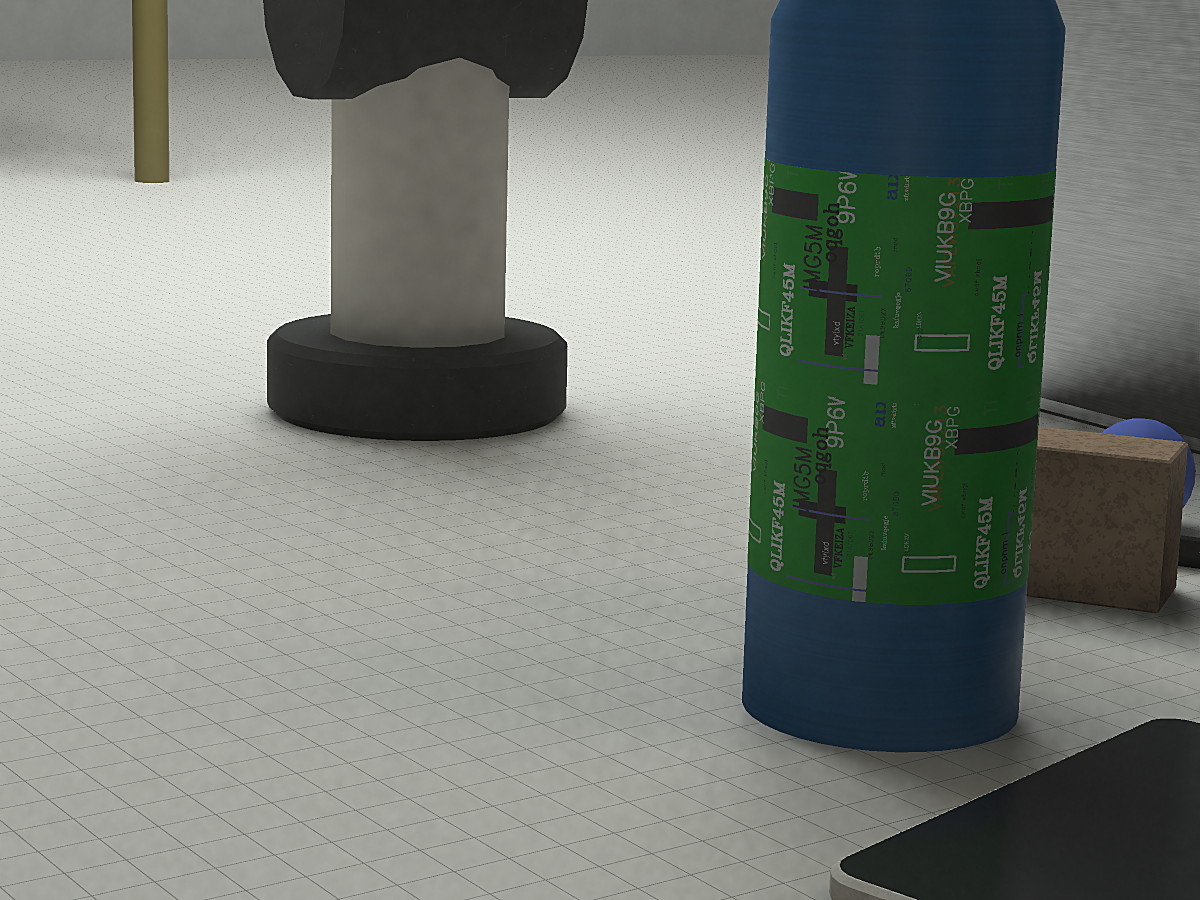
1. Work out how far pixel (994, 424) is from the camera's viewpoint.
about 60.6 cm
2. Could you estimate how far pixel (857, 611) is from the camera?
about 61.2 cm
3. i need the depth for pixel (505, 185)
about 100.5 cm
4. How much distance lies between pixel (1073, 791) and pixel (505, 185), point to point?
about 50.2 cm
